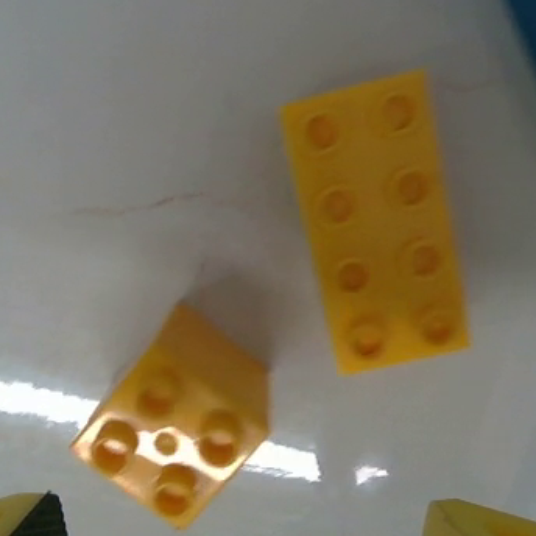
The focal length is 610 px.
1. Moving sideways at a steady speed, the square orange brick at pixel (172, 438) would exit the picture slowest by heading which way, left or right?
right
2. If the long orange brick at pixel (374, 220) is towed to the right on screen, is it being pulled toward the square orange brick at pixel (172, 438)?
no
